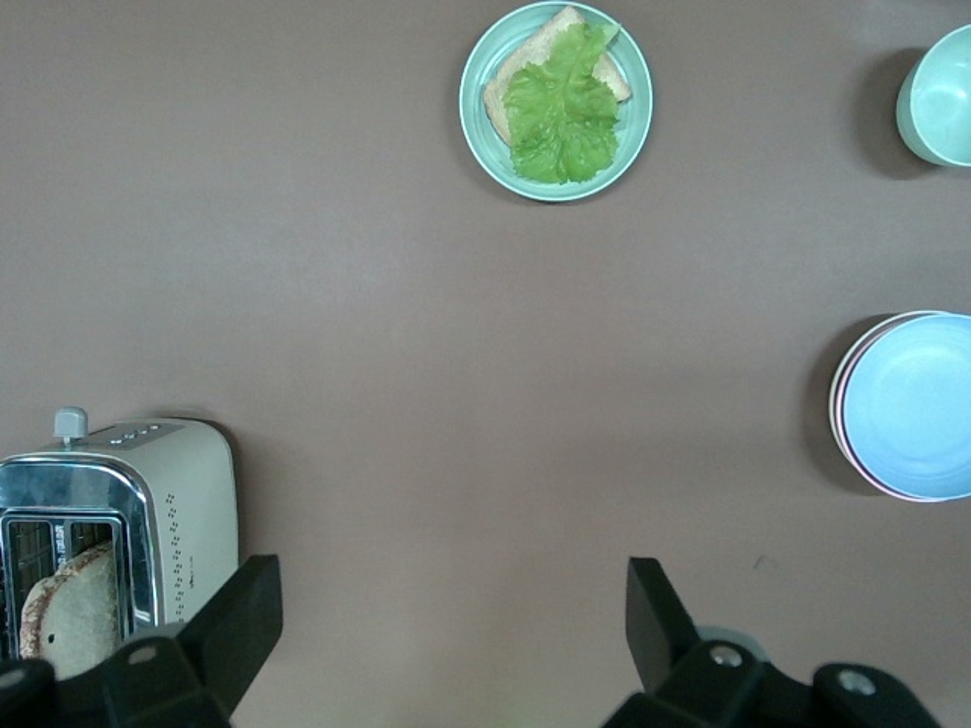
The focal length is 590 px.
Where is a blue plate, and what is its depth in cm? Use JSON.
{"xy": [911, 407], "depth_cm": 64.0}
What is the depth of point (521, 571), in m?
0.680
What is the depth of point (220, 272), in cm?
64.0
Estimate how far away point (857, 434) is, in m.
0.638
